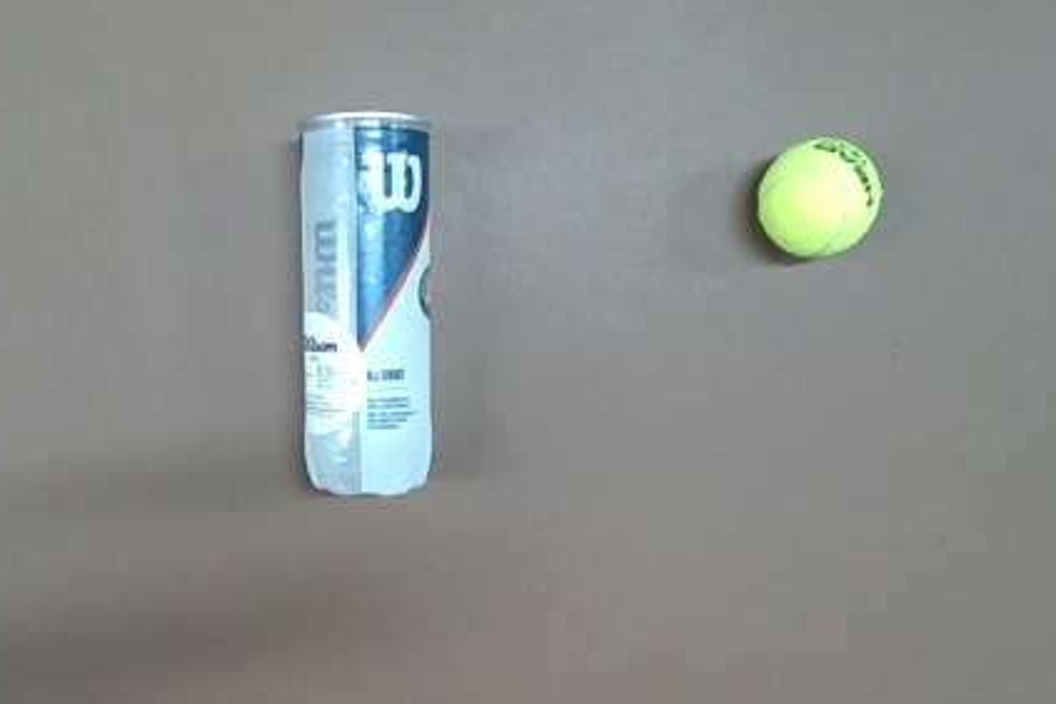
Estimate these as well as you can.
Query: The can at (368,305) — real length (centimetres)? Round it.
Result: 21
Query: Is the can at (368,305) more than 10 centimetres wide, edge to edge? Reply YES or NO.
Result: NO.
